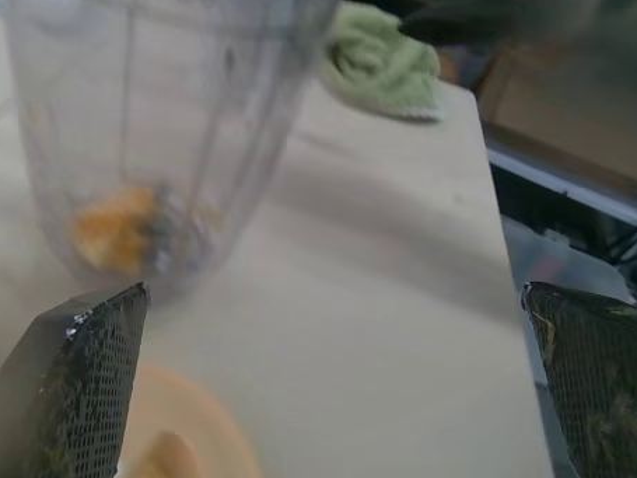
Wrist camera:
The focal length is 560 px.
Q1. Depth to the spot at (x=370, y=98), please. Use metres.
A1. Estimated at 0.535 m.

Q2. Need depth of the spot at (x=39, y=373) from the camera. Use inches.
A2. Roughly 2.3 in.

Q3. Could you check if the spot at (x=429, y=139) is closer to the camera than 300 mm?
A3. no

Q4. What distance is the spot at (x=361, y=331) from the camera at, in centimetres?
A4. 30.6 cm, roughly.

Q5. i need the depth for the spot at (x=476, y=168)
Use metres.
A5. Roughly 0.519 m from the viewpoint.

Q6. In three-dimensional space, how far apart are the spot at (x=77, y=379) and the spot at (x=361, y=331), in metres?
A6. About 0.250 m apart.

